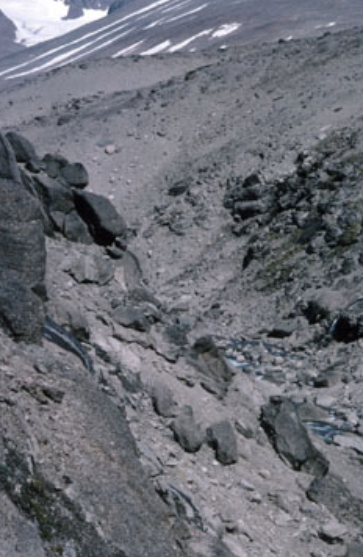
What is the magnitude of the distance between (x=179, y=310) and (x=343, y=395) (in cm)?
854

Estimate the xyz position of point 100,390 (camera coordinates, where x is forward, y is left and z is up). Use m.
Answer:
(9.90, 1.02, -1.42)

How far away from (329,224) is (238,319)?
15.9 ft

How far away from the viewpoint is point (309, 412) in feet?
56.0

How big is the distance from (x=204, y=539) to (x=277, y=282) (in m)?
17.4

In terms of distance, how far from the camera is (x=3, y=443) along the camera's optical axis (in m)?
7.42

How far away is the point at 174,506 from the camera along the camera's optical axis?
961 centimetres

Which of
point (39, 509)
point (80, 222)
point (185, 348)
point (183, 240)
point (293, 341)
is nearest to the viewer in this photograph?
point (39, 509)

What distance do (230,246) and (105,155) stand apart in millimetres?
12136

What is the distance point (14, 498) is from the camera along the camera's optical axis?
7067mm

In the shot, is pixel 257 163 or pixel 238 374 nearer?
pixel 238 374

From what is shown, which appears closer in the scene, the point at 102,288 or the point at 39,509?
the point at 39,509

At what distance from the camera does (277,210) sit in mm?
30530

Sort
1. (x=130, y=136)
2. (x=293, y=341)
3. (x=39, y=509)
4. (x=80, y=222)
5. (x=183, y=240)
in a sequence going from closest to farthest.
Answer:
(x=39, y=509) → (x=80, y=222) → (x=293, y=341) → (x=183, y=240) → (x=130, y=136)

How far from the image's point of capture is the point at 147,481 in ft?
29.6

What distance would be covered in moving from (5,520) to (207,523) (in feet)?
13.3

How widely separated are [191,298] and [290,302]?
15.0 ft

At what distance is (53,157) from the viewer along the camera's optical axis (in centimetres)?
2227

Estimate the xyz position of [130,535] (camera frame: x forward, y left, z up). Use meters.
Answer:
(7.88, 0.51, -2.61)

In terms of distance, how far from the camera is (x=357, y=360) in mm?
19769

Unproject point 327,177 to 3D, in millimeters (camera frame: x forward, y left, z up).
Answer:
(29361, -5606, 3870)

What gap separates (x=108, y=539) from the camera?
7609mm

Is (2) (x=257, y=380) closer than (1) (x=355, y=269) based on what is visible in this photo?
Yes
